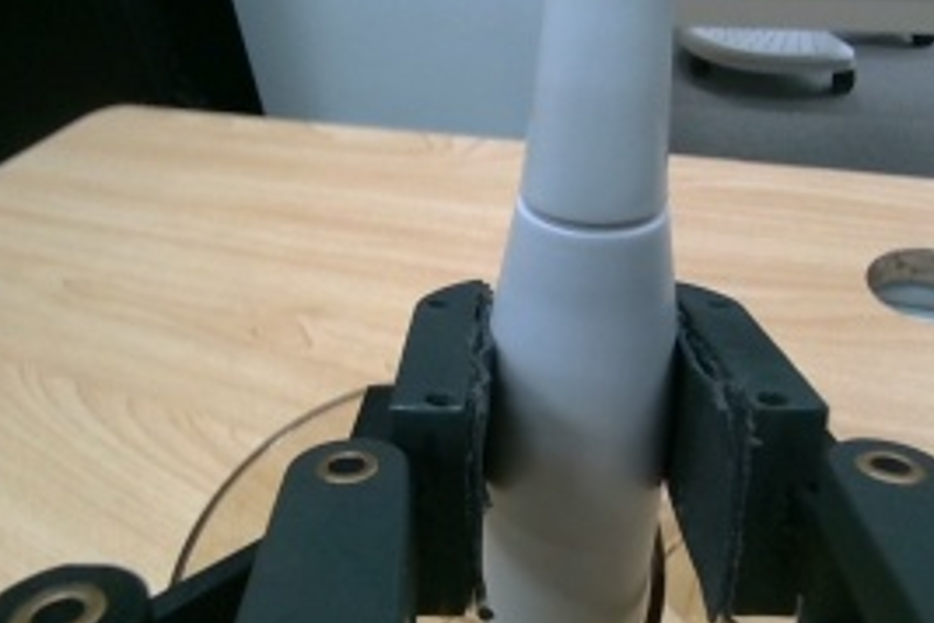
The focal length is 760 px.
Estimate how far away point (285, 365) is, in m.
0.308
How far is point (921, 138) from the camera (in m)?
1.391
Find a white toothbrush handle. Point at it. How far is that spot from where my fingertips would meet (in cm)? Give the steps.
Where the fingertips would meet: pixel (565, 355), depth ≈ 11.2 cm
White toothbrush handle: pixel (589, 334), depth ≈ 8.6 cm
Forward = object depth - fingertip depth = 8.6 - 11.2 = -2.6 cm
Right of the fingertips ≈ 0.1 cm
Down from the fingertips ≈ -0.4 cm
Distance = sqrt(forward^2 + right^2 + down^2) = sqrt((-2.6)^2 + 0.1^2 + (-0.4)^2) = 2.6 cm
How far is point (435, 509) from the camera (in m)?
0.078
